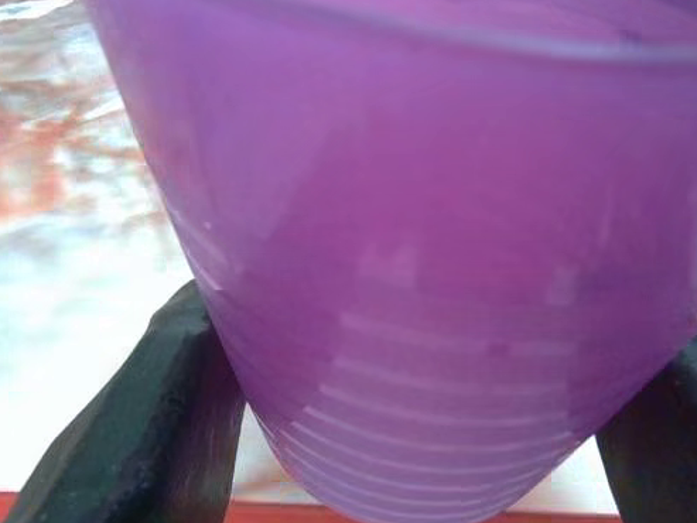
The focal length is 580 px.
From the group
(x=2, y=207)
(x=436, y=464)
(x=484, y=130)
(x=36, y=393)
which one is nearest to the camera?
(x=484, y=130)

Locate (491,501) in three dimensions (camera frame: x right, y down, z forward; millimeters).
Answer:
(21, 35, 83)

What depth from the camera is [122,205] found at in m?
0.270

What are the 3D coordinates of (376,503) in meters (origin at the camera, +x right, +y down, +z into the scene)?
(0.004, 0.036, 0.084)

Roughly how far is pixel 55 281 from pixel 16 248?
41mm

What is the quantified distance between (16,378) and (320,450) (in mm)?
152

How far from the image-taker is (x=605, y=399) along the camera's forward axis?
67 millimetres

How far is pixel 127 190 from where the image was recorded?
283mm

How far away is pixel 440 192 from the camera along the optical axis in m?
0.049

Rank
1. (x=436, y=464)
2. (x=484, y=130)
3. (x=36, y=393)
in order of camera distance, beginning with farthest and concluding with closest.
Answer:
1. (x=36, y=393)
2. (x=436, y=464)
3. (x=484, y=130)

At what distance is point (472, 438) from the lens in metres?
0.063

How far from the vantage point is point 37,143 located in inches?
13.62

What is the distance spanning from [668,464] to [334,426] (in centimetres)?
4.0

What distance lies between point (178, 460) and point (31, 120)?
1.260ft

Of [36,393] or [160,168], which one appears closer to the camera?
[160,168]

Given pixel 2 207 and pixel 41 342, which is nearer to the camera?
pixel 41 342

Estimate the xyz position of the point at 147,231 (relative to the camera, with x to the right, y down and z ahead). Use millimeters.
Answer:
(-86, -13, 249)

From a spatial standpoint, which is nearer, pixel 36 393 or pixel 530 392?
pixel 530 392

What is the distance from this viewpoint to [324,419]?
0.219ft

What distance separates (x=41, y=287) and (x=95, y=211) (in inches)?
2.20

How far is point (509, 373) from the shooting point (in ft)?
0.183

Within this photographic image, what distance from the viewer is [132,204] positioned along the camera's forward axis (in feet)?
0.887

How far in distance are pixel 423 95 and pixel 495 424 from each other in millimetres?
36
